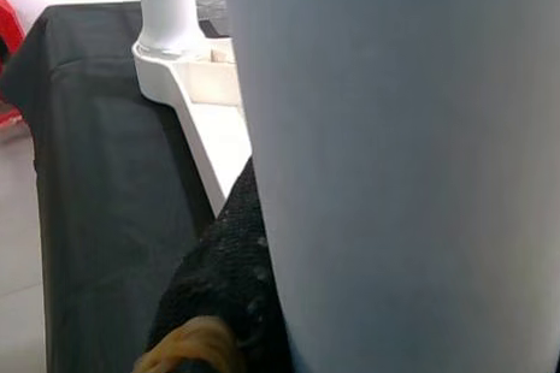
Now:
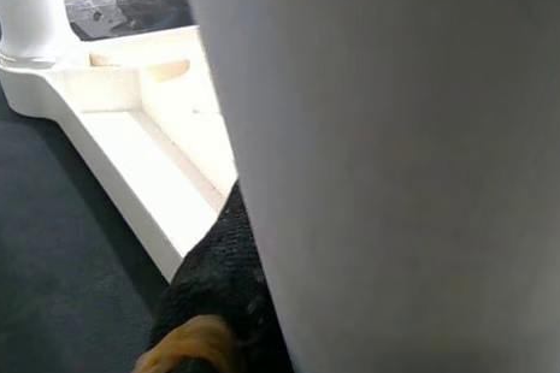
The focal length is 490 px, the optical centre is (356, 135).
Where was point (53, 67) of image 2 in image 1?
[178, 59]
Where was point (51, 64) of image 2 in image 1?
[176, 56]
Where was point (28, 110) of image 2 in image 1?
[154, 95]
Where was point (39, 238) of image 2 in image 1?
[138, 212]
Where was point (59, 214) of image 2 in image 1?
[159, 193]
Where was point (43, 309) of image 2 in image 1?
[128, 278]
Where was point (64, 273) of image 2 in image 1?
[151, 248]
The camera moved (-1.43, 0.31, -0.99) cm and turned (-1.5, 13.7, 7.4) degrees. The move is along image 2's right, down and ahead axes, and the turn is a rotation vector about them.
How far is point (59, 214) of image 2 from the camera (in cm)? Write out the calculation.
Same point in image 1: (159, 193)
Lens distortion: small
Corrected for the turn = (159, 193) rotated by (1.5, -13.7, -7.4) degrees = (17, 224)
Parallax in x = 17 - 59 = -42 px
Pixels from centre = 17 - 356 = -339 px
Depth = (focal length × move right - pixels from centre × move ahead) / parallax = (490 × (-1.43) - (-339) × (-0.99)) / (-42) = (-700.7 - 335.61) / (-42) = -1036.31 / (-42) = 24.7 cm
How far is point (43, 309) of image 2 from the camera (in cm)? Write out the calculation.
Same point in image 1: (128, 278)
Lens distortion: small
Corrected for the turn = (128, 278) rotated by (1.5, -13.7, -7.4) degrees = (-8, 325)
Parallax in x = -8 - 43 = -51 px
Pixels from centre = -8 - 356 = -364 px
Depth = (focal length × move right - pixels from centre × move ahead) / parallax = (490 × (-1.43) - (-364) × (-0.99)) / (-51) = (-700.7 - 360.36) / (-51) = -1061.06 / (-51) = 20.8 cm
